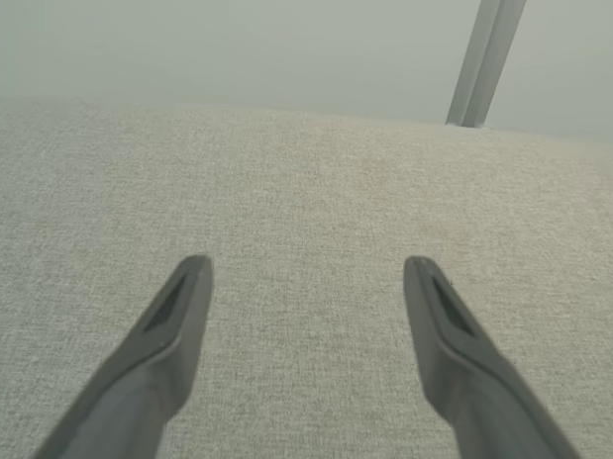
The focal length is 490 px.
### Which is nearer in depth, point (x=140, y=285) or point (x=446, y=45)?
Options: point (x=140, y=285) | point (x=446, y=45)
point (x=140, y=285)

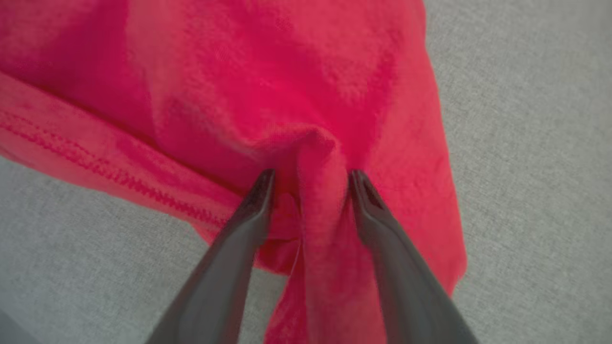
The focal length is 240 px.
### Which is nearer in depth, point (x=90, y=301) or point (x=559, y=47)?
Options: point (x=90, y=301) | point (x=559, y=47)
point (x=90, y=301)

